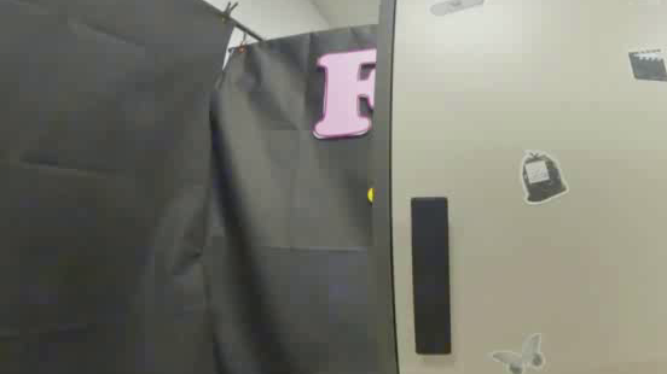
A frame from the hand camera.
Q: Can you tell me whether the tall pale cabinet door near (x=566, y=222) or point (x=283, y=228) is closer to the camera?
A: The tall pale cabinet door near (x=566, y=222).
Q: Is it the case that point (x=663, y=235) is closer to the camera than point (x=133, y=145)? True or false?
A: True.
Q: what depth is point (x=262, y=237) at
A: 107.9 cm.
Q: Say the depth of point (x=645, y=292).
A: 28.0 cm.
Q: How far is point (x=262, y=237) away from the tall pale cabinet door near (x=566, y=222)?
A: 88.0 cm.
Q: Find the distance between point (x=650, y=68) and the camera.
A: 30.5 cm.
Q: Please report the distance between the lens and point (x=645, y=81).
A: 30.5 cm.
